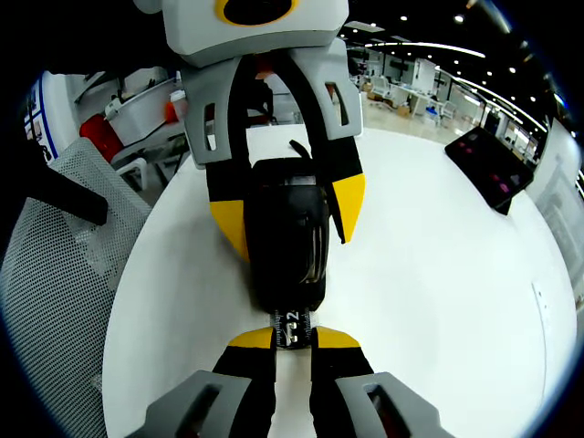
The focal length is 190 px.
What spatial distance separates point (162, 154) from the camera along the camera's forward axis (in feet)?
3.87

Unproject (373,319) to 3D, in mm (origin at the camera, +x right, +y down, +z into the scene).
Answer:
(61, 66, 127)

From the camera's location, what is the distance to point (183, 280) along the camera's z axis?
152 mm

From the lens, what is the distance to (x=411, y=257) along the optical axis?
6.32 inches

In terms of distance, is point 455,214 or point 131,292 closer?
point 131,292

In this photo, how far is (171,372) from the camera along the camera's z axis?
9.7cm

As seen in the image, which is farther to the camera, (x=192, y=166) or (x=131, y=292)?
(x=192, y=166)

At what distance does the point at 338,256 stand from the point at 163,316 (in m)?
0.16

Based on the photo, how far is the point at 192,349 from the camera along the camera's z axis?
0.11 m

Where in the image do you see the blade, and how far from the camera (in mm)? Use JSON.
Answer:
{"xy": [292, 320], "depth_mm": 118}

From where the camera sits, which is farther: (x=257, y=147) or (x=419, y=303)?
(x=257, y=147)

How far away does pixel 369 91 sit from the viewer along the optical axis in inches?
134.46

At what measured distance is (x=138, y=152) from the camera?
1079mm

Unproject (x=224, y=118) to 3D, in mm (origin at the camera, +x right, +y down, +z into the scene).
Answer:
(-36, -60, 84)

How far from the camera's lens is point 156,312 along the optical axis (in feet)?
0.42

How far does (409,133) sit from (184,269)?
10.268 feet

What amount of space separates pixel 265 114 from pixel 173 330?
937 mm

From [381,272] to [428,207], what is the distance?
13.1cm
